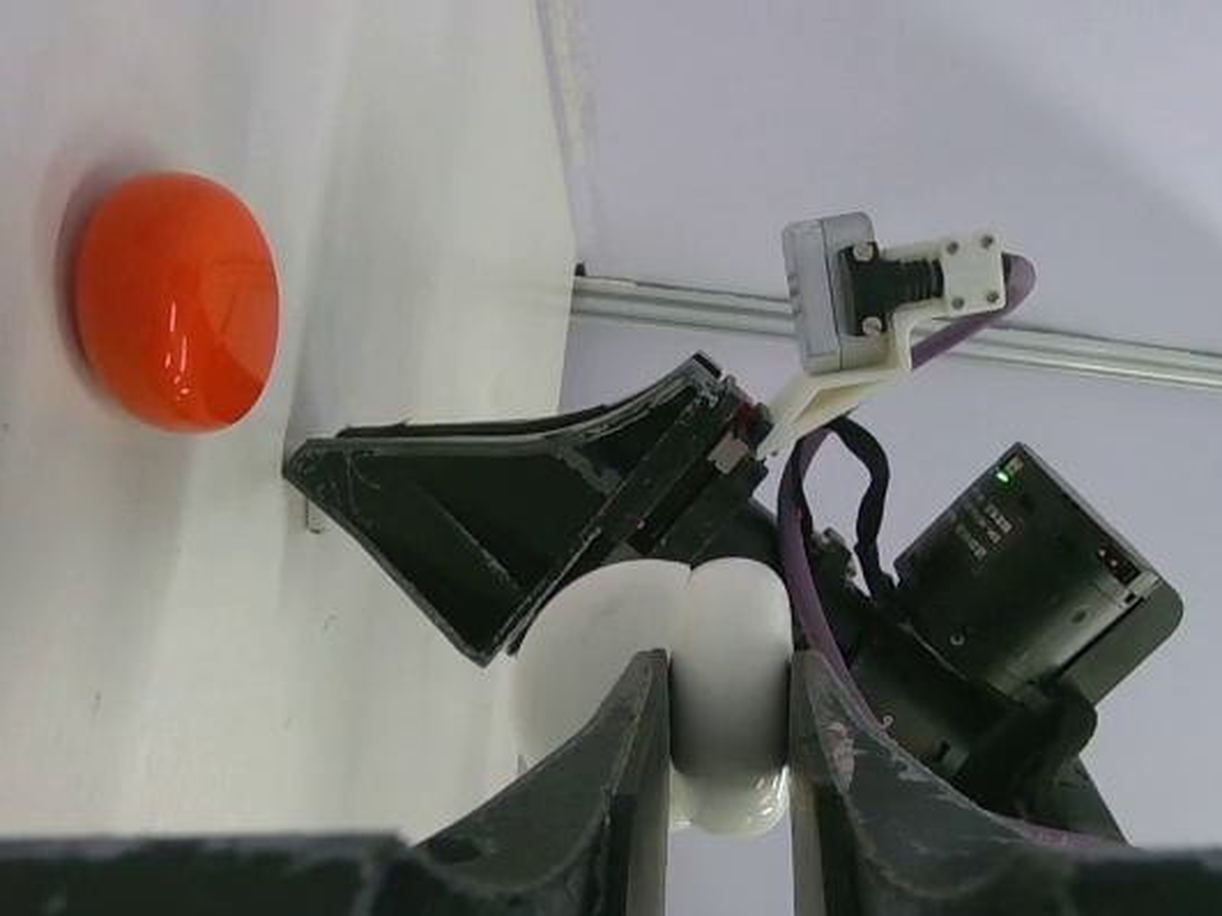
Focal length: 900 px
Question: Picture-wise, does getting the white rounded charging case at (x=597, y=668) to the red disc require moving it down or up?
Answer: up

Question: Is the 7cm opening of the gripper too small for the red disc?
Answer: no

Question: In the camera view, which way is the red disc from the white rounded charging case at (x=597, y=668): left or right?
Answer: left

